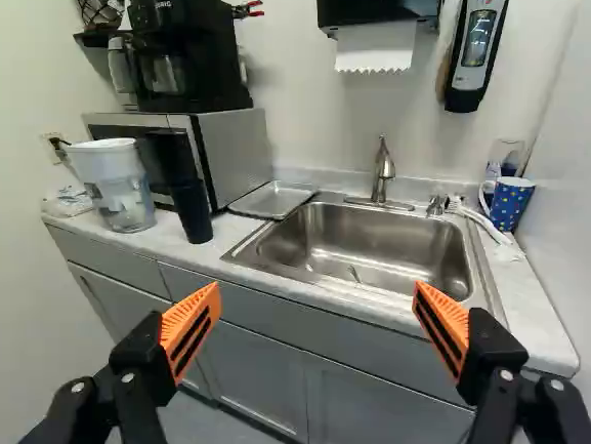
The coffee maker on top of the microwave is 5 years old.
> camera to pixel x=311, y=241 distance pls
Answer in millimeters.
969 millimetres.
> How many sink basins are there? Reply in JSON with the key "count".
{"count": 1}
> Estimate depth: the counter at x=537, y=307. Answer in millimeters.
413 millimetres.
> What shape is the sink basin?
The sink basin is roughly rectangular with rounded corners.
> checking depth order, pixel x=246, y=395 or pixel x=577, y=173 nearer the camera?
Pixel x=577, y=173.
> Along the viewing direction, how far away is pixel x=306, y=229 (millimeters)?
945 millimetres.
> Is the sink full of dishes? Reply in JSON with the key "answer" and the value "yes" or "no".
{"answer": "no"}
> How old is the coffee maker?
The coffee maker is 5 years old.
